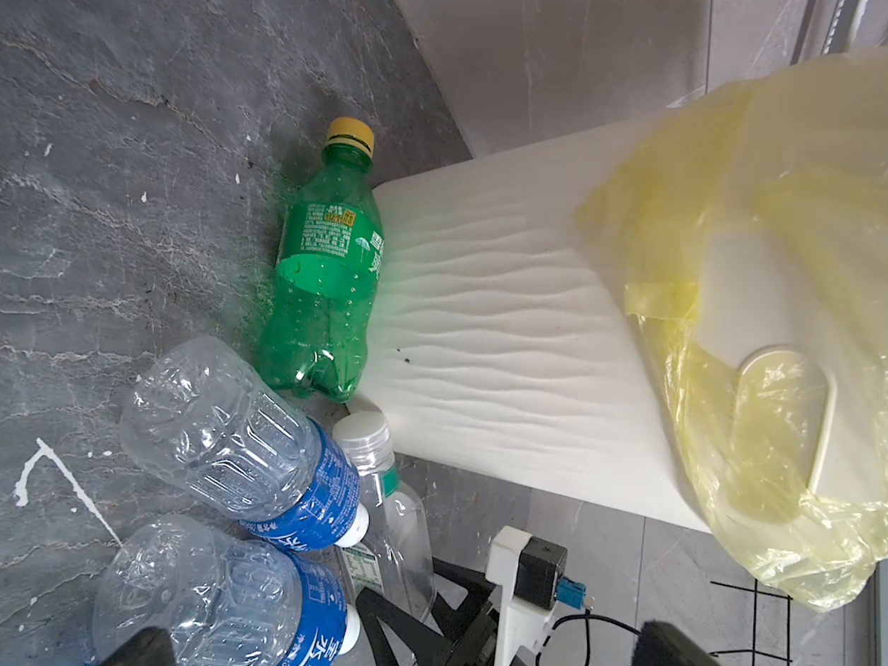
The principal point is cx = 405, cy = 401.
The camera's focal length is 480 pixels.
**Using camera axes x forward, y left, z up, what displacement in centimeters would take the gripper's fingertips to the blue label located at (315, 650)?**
16.0, 4.8, -8.2

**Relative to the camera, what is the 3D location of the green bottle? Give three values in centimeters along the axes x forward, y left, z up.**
26.0, 5.3, 1.4

